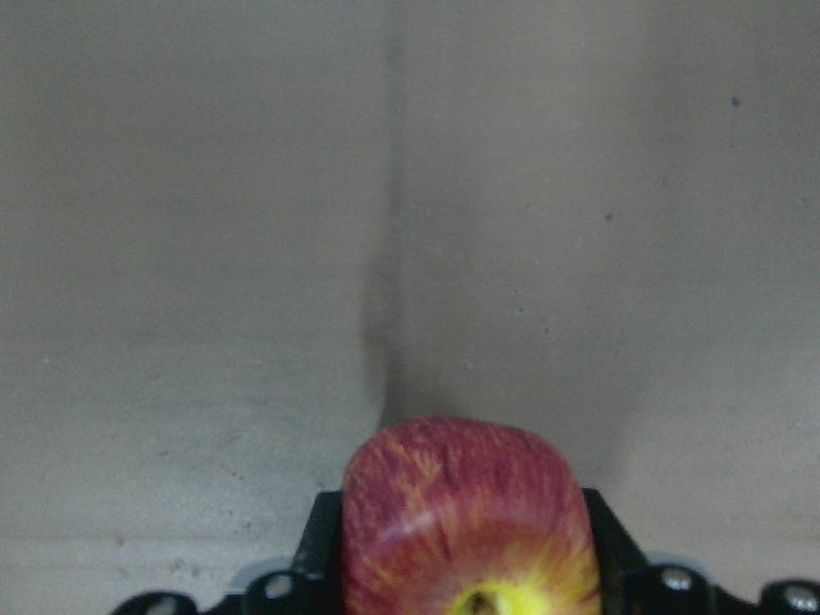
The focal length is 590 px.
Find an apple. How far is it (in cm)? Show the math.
Pixel: (465, 519)
Opposite edges: (342, 515), (587, 515)
Apparent size = 587 - 342 = 245 px
True size ~ 5.4 cm
Depth = focal length * true size / apparent size = 590 * 5.4 / 245 = 13.0 cm
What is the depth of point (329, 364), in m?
0.17
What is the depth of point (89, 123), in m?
0.17
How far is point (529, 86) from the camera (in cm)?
16.6
